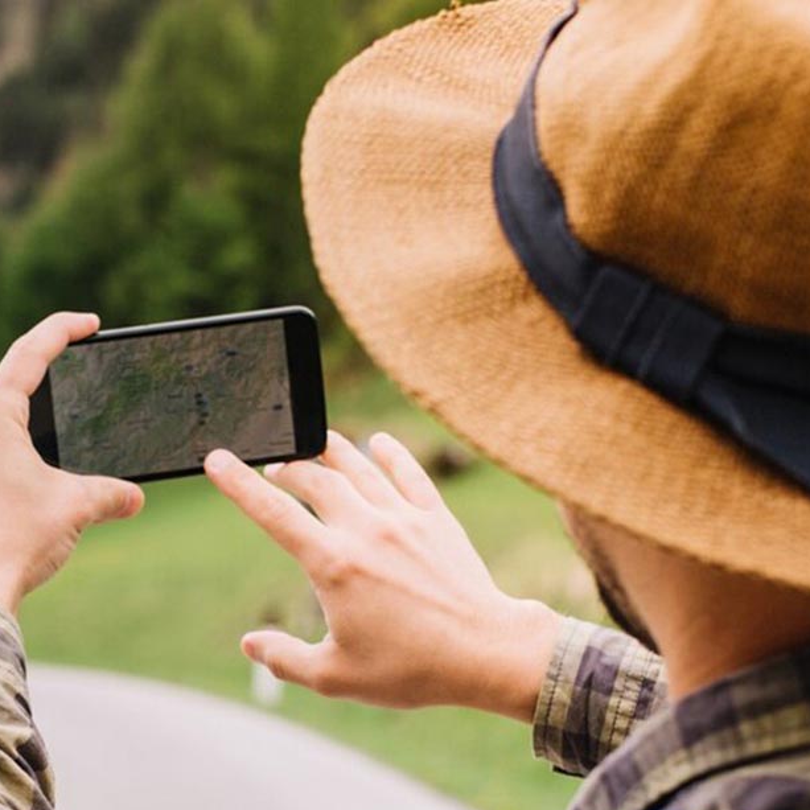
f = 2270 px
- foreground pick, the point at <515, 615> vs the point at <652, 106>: point at <652, 106>
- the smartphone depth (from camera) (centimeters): 104.3
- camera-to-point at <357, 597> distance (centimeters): 95.6
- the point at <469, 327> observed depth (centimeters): 84.1
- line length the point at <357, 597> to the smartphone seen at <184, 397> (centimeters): 14.6
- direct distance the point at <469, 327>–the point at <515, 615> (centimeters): 23.0
